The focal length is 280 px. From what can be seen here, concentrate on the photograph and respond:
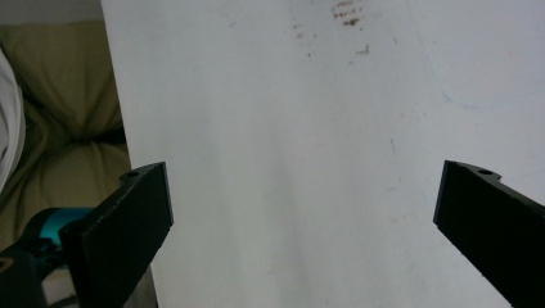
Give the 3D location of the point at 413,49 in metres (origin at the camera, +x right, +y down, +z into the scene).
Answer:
(0.136, -0.101, 0.268)

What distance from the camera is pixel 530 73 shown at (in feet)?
0.866

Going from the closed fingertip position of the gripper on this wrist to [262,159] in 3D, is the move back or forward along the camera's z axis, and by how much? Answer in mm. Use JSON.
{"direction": "forward", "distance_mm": 136}

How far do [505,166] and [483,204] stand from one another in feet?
0.746

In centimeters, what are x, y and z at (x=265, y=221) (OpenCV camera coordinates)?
(-0.6, 5.8, 23.9)

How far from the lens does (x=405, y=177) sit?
0.807 ft

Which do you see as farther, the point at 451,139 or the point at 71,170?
the point at 71,170

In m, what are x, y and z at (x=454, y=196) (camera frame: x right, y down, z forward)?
(0.059, 0.014, 0.089)

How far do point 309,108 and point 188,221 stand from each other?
0.146 m

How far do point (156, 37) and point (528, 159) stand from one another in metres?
0.363

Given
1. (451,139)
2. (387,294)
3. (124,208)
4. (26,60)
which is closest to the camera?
(124,208)

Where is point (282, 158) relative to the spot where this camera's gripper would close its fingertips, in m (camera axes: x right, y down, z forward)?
(0.000, -0.002, 0.136)

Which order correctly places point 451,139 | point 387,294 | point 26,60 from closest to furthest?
1. point 387,294
2. point 451,139
3. point 26,60

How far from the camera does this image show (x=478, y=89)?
261 mm

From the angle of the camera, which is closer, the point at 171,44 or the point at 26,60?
the point at 171,44

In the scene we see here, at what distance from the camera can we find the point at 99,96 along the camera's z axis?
1.357ft

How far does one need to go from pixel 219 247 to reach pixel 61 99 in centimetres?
33.7

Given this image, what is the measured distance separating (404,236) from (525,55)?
0.697 ft

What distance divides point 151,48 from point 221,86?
0.262 feet

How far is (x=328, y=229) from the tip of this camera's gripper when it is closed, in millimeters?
144

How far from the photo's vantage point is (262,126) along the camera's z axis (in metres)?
0.254

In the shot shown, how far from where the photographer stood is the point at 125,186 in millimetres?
77

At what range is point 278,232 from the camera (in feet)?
0.779

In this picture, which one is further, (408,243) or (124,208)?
(408,243)

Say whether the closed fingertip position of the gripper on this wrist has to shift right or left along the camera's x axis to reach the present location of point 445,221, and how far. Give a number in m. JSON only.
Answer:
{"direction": "right", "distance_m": 0.050}

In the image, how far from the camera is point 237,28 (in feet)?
0.888

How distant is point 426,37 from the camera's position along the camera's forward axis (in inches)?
10.63
